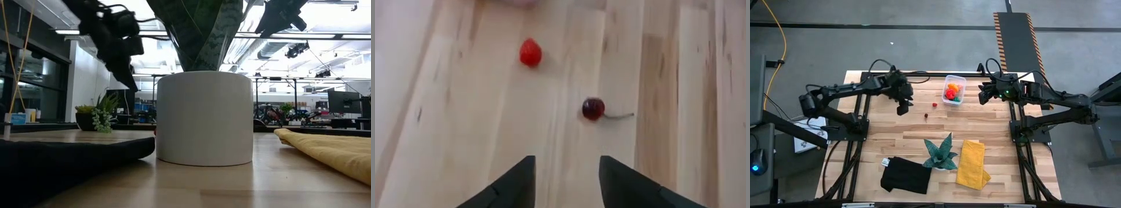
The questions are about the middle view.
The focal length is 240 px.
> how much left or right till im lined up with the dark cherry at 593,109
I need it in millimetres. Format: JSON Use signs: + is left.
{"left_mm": -30}
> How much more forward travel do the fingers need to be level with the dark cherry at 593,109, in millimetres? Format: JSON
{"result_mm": 117}
